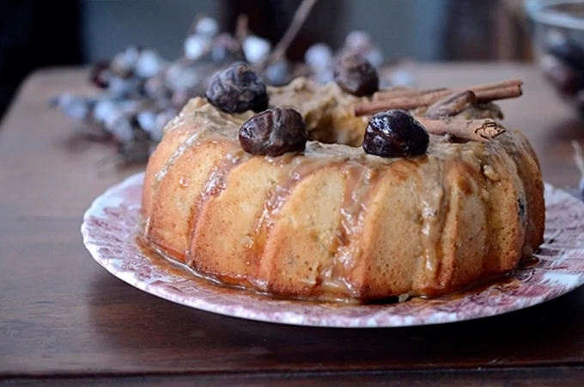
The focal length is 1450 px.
### In the real world which is larger: the cinnamon stick at (432, 99) or the bundt cake?
bundt cake

### I want to know how far the cinnamon stick at (432, 99) is from the camera. Report lengths in cm. Number only.
82.3

